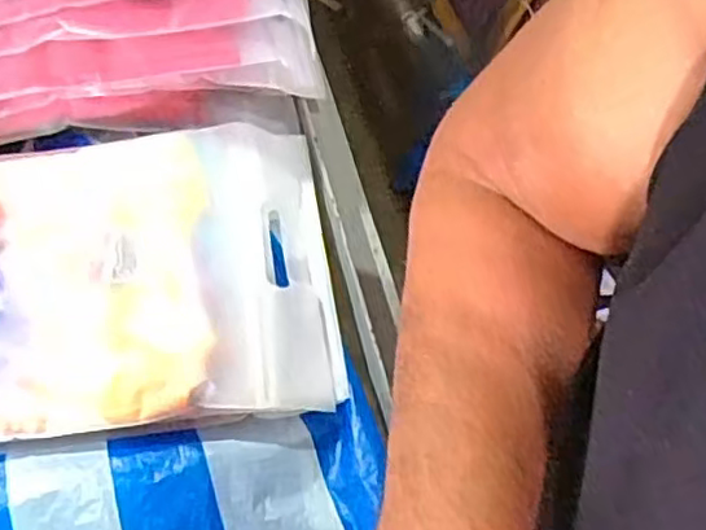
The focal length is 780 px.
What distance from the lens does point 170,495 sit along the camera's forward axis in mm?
477

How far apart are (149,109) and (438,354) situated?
0.404 metres

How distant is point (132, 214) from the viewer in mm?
553

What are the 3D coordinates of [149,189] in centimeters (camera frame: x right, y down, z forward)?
(-15.2, -5.6, 56.7)

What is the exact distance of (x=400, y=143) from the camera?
1.940 meters

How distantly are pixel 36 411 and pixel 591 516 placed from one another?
1.138 ft

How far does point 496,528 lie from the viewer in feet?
0.967

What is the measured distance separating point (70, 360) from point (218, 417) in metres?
0.103

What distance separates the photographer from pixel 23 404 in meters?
0.488

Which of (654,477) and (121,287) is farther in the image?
(121,287)

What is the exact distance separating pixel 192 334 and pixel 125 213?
0.113 metres

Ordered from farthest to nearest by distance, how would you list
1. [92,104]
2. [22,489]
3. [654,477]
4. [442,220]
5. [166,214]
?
[92,104] → [166,214] → [22,489] → [442,220] → [654,477]

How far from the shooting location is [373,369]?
537mm

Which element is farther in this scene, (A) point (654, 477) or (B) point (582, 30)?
(B) point (582, 30)

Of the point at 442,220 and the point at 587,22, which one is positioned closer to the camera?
the point at 587,22

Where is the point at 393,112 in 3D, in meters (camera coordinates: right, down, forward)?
(0.096, -0.372, 1.877)

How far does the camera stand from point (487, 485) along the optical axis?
0.301 meters

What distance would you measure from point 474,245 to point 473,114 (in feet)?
0.205

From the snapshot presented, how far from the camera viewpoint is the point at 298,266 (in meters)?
0.570

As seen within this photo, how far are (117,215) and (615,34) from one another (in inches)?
15.02

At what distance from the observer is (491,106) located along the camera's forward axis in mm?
349

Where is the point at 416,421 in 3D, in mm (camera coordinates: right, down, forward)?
(26, 64, 324)

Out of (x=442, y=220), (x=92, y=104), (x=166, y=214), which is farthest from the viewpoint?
(x=92, y=104)
